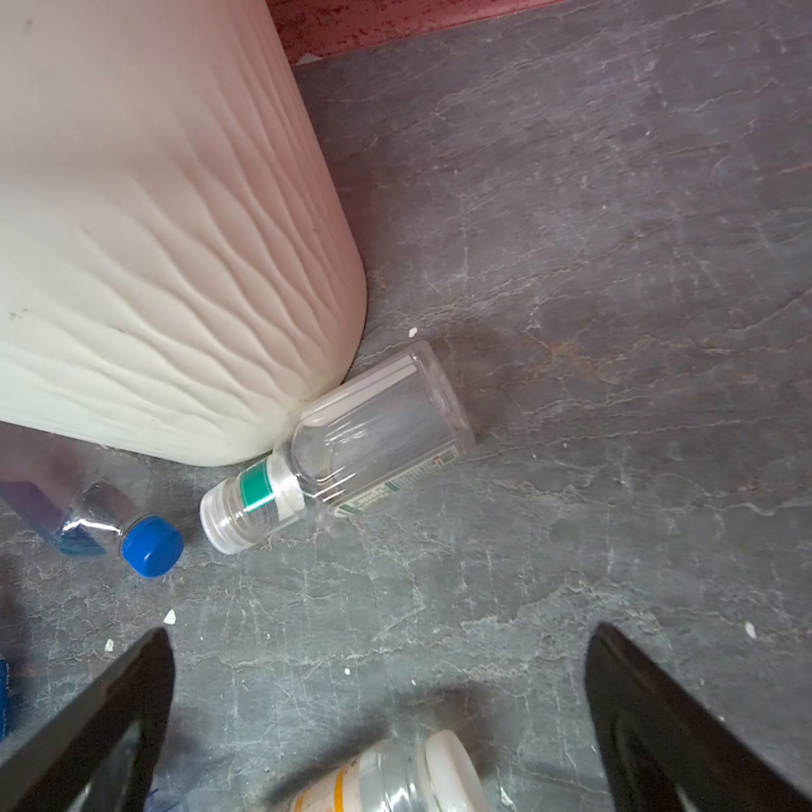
[request] What is the up/down distance the TCP must travel in the tool frame to align with the bin at column 48, row 245?
[reply] Up by 6.4 centimetres
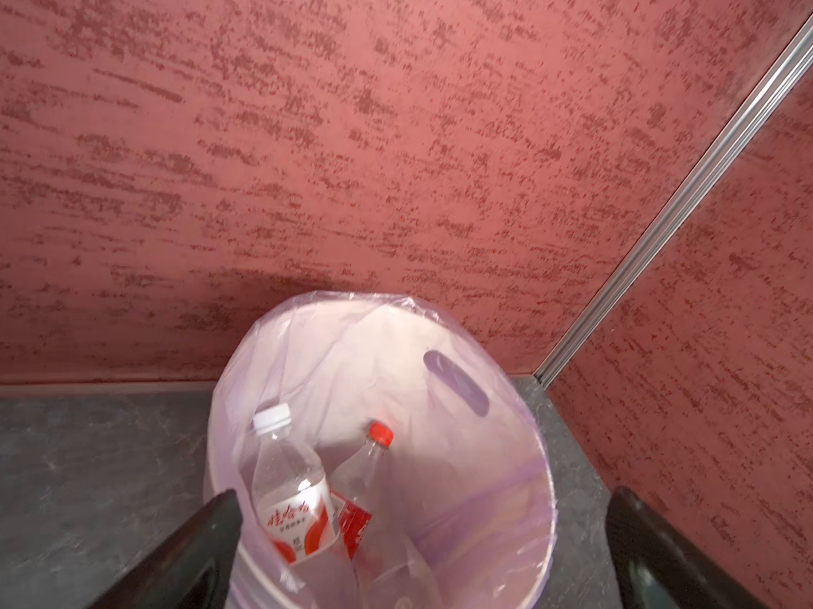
[request] What is the up/down distance the TCP must travel in the tool frame to align with the red-and-white label at column 302, row 525?
[reply] Down by 21.2 centimetres
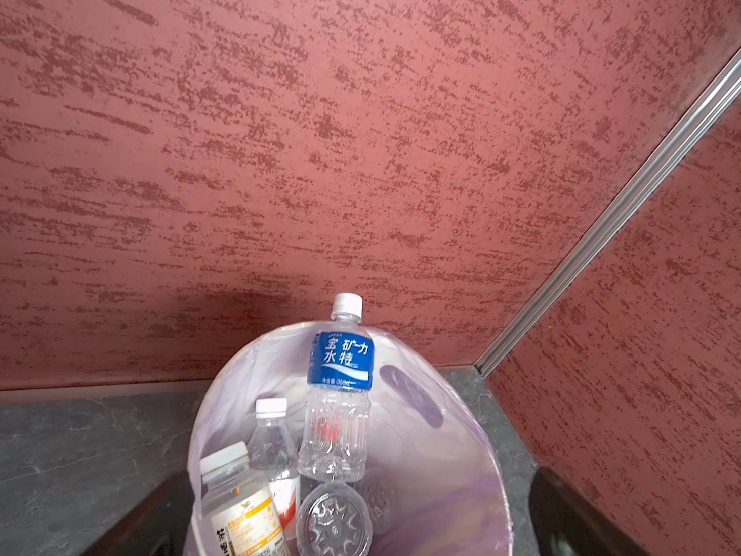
[request] What is the up/down distance the TCP must travel in the tool frame to align with the yellow-labelled bottle at column 247, row 523?
[reply] Down by 18.2 centimetres
